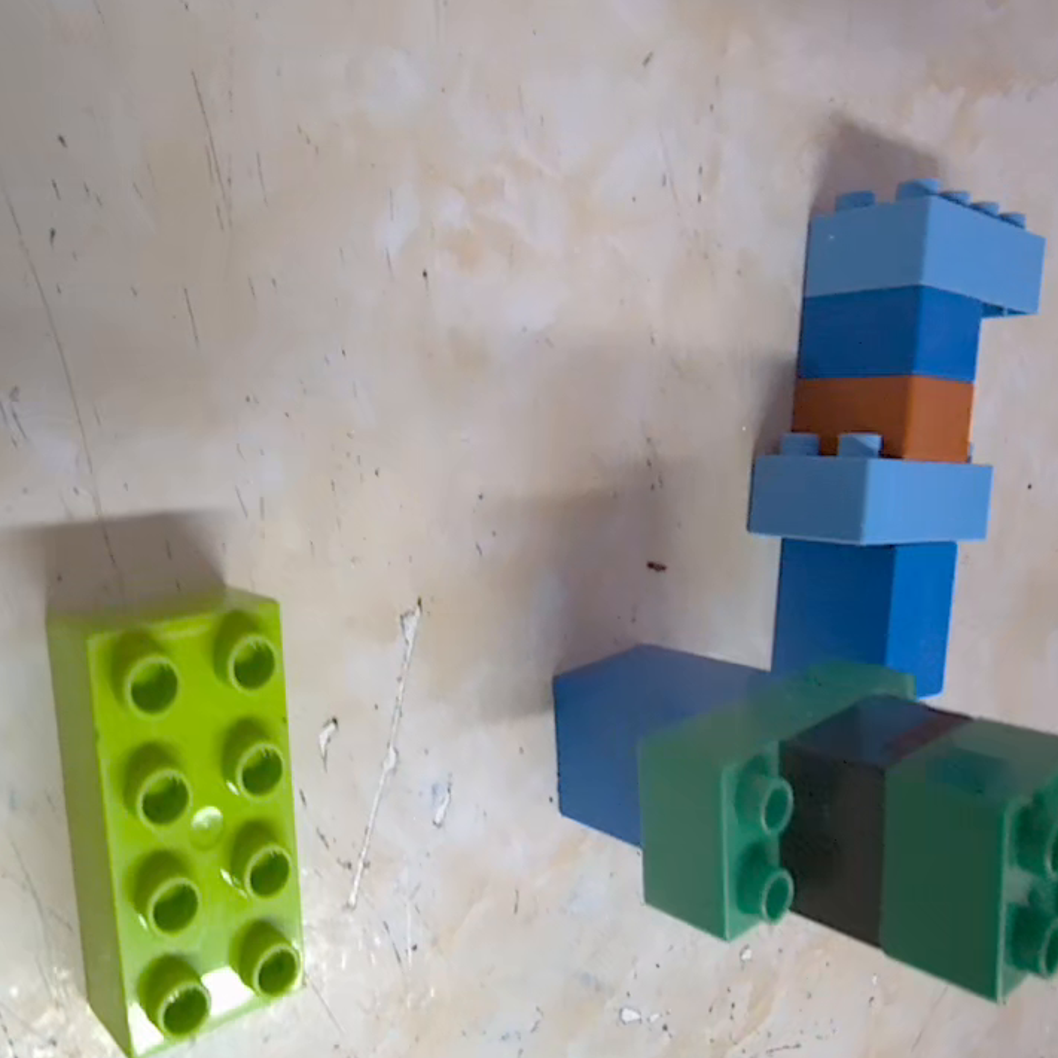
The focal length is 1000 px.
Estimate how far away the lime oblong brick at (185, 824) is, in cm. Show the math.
Physical size ≈ 6.2 cm
Endpoints: (162, 599), (206, 1029)
Size in the image = √((206 − 162)² + (1029 − 599)²) = 432 px
Distance = focal length × physical size ÷ size in the image = 1000 × 6.2 ÷ 432 = 14.4 cm
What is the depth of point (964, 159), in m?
0.30
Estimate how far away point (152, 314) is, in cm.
15.9
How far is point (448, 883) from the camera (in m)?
0.21
